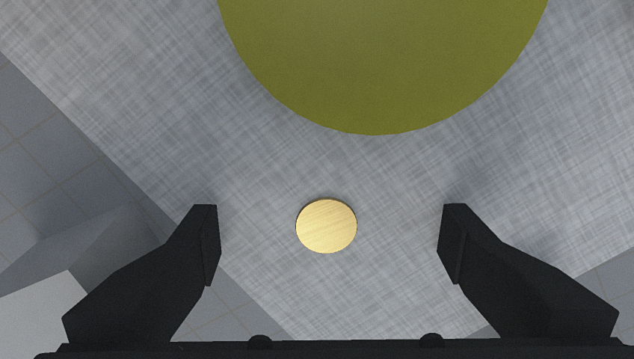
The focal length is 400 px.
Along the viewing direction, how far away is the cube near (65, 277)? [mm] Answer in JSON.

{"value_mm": 98}

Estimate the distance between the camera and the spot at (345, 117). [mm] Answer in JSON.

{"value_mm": 119}

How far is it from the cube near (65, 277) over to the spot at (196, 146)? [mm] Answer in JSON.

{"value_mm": 50}

